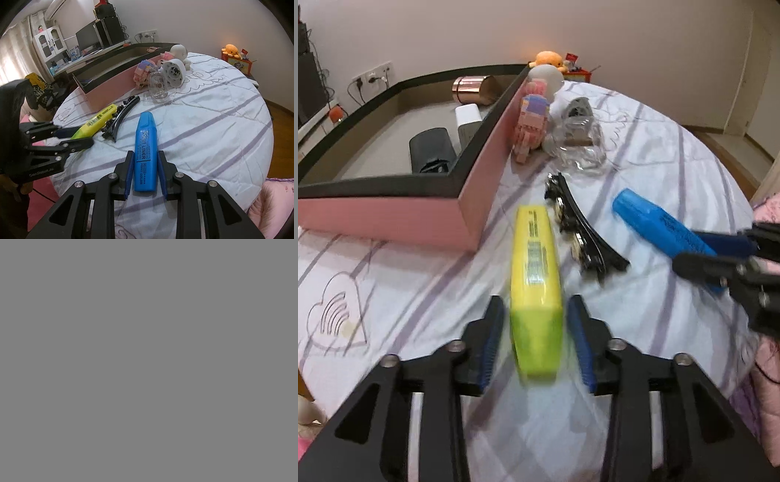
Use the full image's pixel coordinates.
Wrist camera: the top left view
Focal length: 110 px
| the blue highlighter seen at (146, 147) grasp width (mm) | 24 |
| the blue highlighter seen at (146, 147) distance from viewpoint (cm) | 11.5 |
